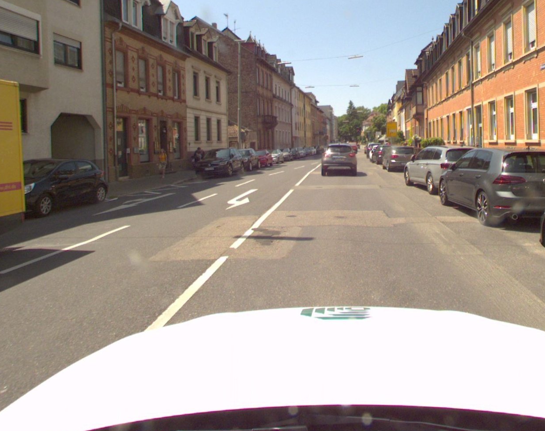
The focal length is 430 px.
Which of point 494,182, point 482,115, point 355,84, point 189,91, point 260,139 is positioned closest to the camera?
point 494,182

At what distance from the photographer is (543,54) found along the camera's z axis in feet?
42.7

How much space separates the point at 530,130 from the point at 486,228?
10.6 m

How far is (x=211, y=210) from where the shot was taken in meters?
10.8

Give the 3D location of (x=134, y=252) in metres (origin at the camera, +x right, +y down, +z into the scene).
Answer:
(-1.94, 0.48, 6.68)

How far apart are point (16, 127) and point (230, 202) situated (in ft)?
18.8

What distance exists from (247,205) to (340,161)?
965 cm

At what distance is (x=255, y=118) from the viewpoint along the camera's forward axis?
4805 centimetres

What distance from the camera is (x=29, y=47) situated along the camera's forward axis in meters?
16.0

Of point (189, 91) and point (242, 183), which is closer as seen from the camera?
point (242, 183)

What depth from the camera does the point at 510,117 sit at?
56.5 ft

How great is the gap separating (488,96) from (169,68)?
1913cm

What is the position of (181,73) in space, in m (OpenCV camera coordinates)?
(-6.03, -9.49, 28.85)

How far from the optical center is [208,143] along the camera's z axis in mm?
33886

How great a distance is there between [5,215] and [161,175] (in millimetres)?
18706

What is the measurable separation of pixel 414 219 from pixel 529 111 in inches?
411

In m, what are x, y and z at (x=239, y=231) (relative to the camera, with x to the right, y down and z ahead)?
(-0.53, 0.24, 7.84)

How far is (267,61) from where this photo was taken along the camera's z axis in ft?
178

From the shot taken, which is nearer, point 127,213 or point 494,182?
point 494,182

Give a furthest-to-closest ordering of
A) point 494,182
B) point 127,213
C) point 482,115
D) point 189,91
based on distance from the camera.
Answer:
point 189,91 > point 482,115 > point 127,213 > point 494,182

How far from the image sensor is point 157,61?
83.7ft

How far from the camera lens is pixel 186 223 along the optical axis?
8.99m

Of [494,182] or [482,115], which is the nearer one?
[494,182]
